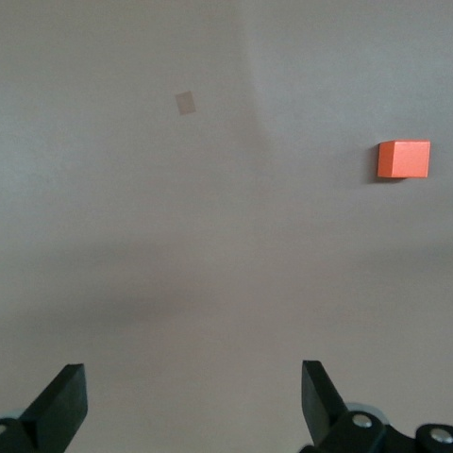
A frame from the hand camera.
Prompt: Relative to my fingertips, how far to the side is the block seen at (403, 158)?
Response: About 25.6 centimetres right, I think.

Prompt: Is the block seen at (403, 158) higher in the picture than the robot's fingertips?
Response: Yes.

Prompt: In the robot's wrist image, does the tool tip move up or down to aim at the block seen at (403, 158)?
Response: Move the hand up.

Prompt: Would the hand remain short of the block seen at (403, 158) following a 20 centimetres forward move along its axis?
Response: yes

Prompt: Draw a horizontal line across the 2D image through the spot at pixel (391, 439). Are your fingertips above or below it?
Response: In the 2D image, the fingertips are above the spot at pixel (391, 439).

